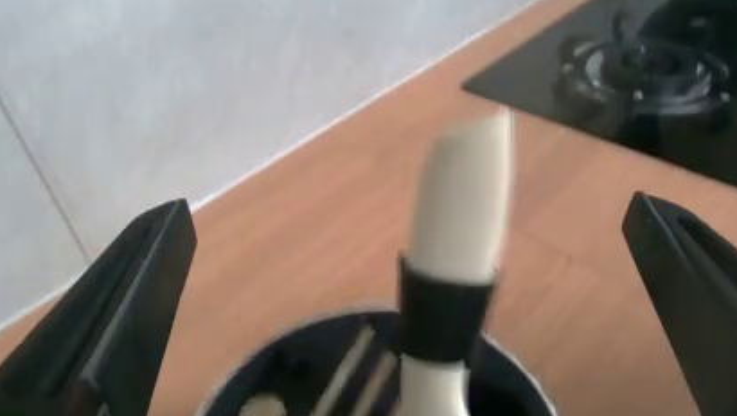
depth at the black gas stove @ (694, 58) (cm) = 77.7
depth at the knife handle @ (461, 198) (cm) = 17.9
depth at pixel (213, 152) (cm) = 64.5
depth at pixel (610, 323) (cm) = 47.2
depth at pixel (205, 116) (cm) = 62.1
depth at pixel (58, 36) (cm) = 48.4
